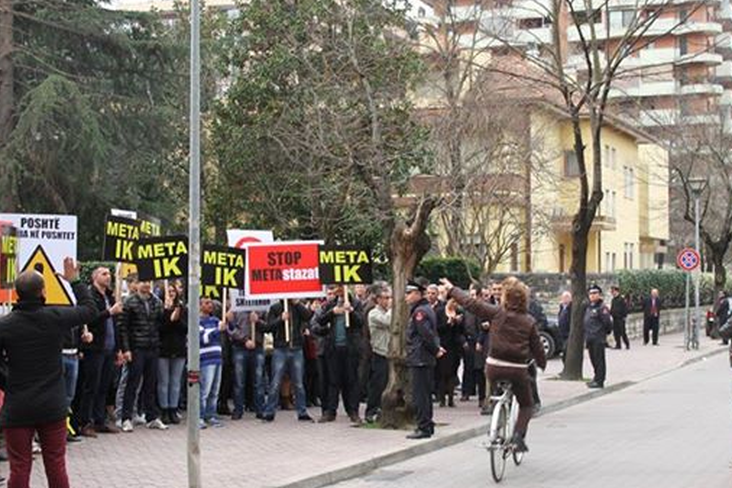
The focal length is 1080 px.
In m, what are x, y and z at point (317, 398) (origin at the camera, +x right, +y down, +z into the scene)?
(-0.79, 2.54, 17.79)

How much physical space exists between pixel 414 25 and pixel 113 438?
22.1 meters

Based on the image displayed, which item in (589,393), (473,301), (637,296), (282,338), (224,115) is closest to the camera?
(473,301)

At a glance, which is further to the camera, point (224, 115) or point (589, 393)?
point (224, 115)

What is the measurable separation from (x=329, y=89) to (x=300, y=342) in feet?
41.8

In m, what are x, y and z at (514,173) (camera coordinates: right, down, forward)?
(4.80, -2.30, 34.96)

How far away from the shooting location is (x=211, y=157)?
110 ft

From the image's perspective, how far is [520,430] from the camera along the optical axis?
1132cm

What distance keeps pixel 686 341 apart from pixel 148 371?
81.9ft

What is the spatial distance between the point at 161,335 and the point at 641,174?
167 ft

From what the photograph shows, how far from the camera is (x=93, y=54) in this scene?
29389 millimetres

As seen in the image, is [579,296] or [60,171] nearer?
[579,296]

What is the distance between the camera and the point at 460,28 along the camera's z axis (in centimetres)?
3577

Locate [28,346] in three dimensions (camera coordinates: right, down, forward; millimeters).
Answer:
(-2335, 712, 7608)

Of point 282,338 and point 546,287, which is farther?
point 546,287

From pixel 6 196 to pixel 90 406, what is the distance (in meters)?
13.3

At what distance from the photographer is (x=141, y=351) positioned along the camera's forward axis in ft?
46.4

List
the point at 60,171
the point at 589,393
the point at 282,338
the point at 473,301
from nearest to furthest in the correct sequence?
1. the point at 473,301
2. the point at 282,338
3. the point at 589,393
4. the point at 60,171

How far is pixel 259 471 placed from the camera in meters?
11.1

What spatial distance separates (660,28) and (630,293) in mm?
38075

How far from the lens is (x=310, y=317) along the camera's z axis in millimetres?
15864

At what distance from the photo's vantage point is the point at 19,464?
758cm

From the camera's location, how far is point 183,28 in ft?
118
